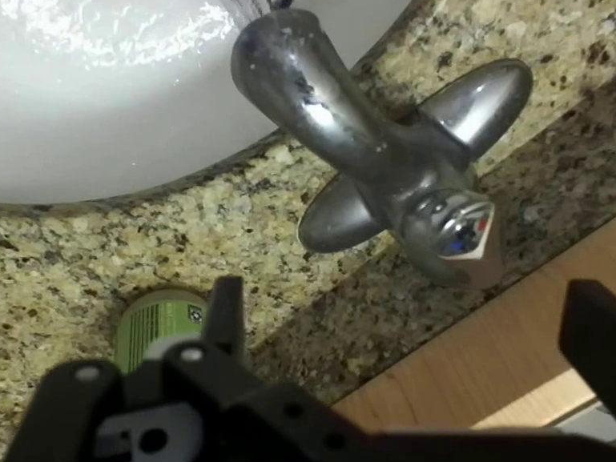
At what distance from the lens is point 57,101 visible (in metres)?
0.391

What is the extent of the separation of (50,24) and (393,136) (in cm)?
26.1

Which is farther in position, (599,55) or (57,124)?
(57,124)

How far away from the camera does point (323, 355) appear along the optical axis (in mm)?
378

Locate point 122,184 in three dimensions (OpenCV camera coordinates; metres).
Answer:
(-0.112, -0.028, 0.353)

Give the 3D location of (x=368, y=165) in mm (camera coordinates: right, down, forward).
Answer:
(26, -28, 253)

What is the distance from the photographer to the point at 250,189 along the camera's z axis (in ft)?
1.116

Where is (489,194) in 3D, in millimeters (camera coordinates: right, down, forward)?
(108, -22, 353)

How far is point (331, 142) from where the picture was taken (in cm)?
23.8

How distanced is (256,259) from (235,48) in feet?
0.570

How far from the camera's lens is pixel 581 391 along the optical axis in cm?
26.8

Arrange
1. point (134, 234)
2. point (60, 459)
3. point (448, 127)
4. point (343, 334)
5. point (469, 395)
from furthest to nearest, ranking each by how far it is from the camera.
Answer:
point (343, 334), point (134, 234), point (448, 127), point (469, 395), point (60, 459)

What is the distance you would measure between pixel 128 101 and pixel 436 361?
0.876 feet

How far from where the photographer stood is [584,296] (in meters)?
0.150

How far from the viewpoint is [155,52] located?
16.18 inches

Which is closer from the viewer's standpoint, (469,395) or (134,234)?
(469,395)

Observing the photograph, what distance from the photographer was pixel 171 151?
1.203 ft

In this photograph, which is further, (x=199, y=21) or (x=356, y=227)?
(x=199, y=21)

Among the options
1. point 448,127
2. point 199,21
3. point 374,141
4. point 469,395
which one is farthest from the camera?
point 199,21

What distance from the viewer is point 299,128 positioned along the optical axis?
23.3 centimetres

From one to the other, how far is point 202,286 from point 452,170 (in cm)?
17.8

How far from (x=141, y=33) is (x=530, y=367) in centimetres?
32.3
